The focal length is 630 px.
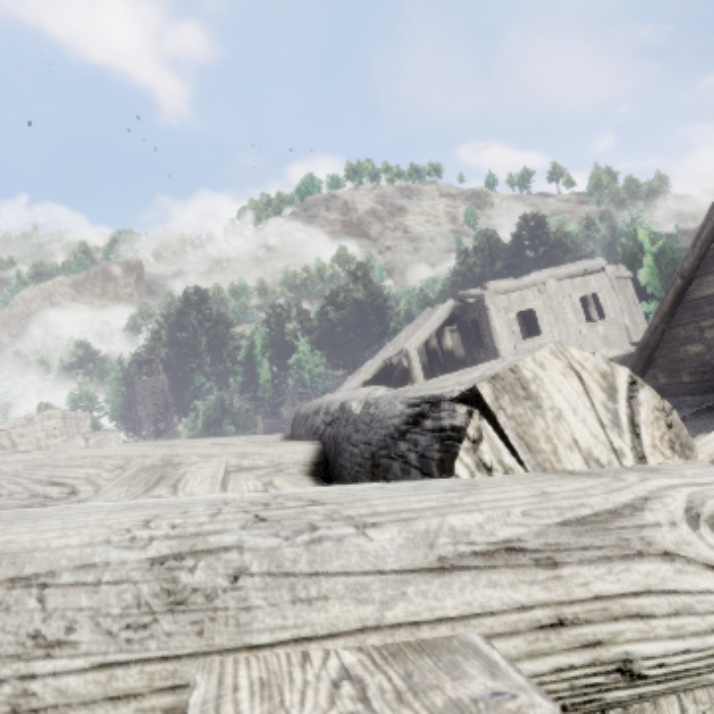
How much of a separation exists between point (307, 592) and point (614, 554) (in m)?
0.50

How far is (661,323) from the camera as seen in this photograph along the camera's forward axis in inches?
440

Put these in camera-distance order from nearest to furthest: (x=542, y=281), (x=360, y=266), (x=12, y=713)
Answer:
(x=12, y=713) → (x=542, y=281) → (x=360, y=266)

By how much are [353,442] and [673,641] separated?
1447 mm

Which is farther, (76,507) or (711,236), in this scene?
(711,236)

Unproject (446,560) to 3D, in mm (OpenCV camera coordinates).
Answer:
(140, 311, 970)

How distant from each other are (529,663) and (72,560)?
67 cm

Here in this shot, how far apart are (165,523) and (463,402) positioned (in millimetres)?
591

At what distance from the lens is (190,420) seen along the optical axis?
171 ft

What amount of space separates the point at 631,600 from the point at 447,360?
23235mm

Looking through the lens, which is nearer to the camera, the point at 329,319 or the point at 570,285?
the point at 570,285

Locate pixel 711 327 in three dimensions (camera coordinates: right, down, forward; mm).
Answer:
(5970, -494, 10146)

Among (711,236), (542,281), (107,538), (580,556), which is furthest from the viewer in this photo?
(542,281)

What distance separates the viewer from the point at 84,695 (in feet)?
2.74

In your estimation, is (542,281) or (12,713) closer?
(12,713)

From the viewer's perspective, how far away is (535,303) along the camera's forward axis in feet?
65.1

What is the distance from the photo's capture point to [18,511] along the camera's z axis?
1025mm

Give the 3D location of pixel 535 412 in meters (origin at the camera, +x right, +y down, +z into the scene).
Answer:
(0.35, 0.11, 1.20)

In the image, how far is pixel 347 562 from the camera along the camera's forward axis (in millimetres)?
948

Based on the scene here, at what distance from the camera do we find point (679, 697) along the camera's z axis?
3.40 feet

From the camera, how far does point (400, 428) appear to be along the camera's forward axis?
1663 mm

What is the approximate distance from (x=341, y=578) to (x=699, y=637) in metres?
0.60

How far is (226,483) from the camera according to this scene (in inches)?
110
